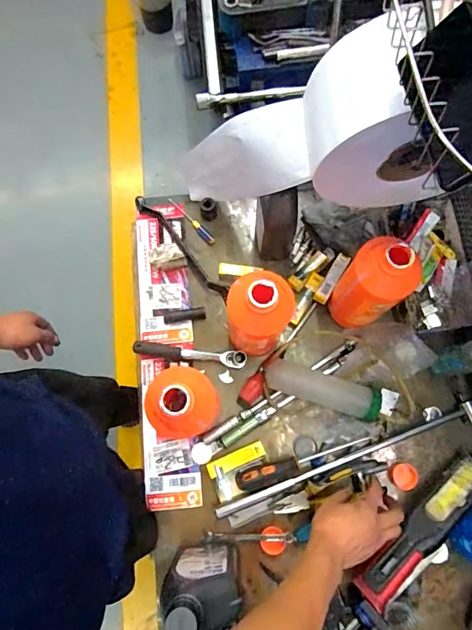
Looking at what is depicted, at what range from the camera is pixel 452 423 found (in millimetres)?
722

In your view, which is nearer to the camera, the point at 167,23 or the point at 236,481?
the point at 236,481

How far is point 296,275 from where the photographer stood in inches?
31.34

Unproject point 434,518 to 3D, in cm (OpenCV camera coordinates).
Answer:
(31.3, 32.0, 64.7)

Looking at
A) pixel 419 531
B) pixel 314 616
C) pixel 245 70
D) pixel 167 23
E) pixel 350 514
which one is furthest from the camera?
pixel 167 23

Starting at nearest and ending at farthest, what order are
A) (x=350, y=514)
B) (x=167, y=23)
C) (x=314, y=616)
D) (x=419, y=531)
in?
(x=314, y=616), (x=350, y=514), (x=419, y=531), (x=167, y=23)

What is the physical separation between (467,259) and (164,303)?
545 millimetres

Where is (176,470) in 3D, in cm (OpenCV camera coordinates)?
(-10.5, 27.2, 72.3)

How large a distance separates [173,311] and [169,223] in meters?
0.180

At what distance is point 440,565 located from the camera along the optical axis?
2.212 ft

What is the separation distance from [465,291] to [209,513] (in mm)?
583

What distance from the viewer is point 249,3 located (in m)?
0.751

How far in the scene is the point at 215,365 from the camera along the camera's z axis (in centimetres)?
76.4

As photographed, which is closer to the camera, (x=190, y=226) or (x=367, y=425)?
(x=367, y=425)

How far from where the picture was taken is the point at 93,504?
462 millimetres

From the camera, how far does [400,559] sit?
24.43 inches

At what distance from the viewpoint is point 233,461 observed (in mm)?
706

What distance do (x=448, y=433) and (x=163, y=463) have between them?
50.3cm

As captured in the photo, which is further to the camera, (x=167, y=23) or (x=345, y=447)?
(x=167, y=23)

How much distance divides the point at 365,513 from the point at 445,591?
249mm

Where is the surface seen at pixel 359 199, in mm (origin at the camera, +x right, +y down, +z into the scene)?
(187, -175, 622)

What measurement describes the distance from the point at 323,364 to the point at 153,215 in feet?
1.463

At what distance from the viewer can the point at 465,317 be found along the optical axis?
2.320 ft
